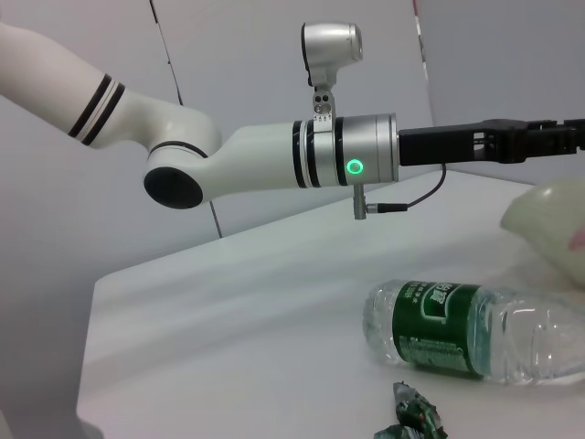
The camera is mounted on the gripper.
<question>In this picture, how far from the camera is the spot at (276, 307)? Measure in cm. Just the number.</question>
<answer>56.9</answer>
<question>In this picture, how far from the camera is the spot at (537, 144)? Measure in cm. Just the number.</question>
<answer>41.1</answer>
<question>In this picture, how far from the camera is the spot at (196, 40)? Measure in cm. Just the number.</question>
<answer>81.1</answer>
